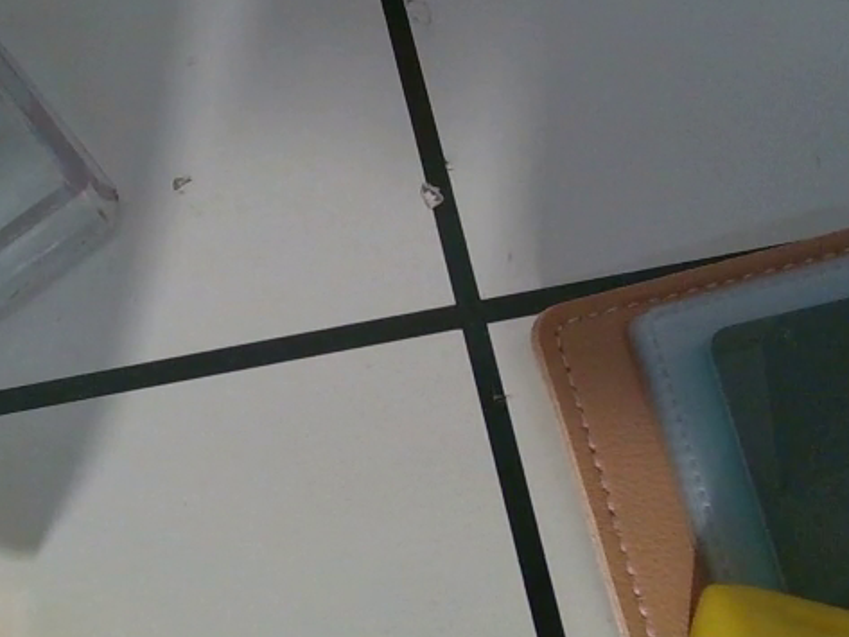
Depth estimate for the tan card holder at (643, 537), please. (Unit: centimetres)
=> about 9.8 cm
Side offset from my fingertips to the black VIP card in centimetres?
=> right by 6.6 cm
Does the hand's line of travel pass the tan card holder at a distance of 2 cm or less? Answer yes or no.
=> no
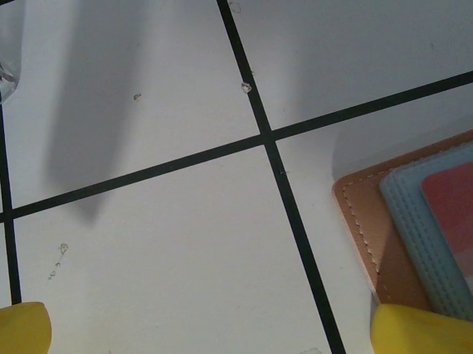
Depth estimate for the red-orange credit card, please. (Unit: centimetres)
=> about 8.9 cm
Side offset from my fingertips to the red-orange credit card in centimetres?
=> right by 6.5 cm
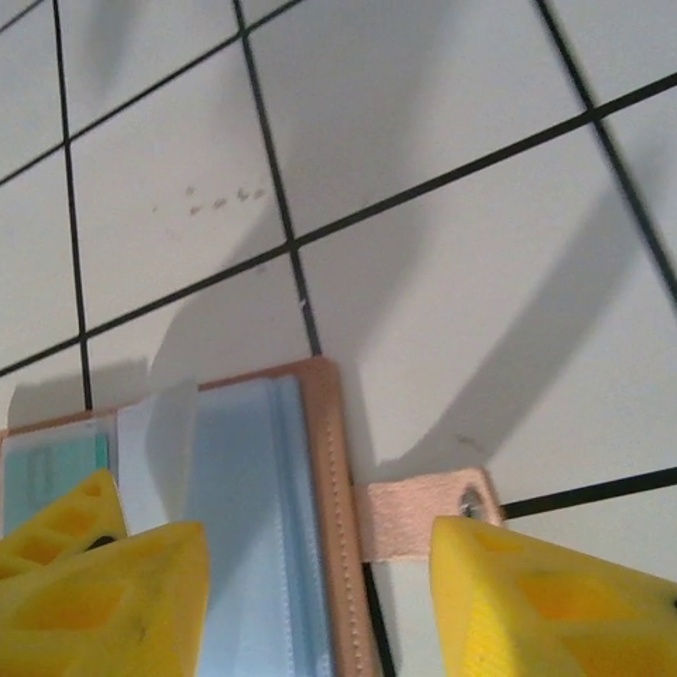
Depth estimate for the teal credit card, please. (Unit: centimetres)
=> about 21.9 cm
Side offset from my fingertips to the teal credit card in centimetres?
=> left by 10.7 cm
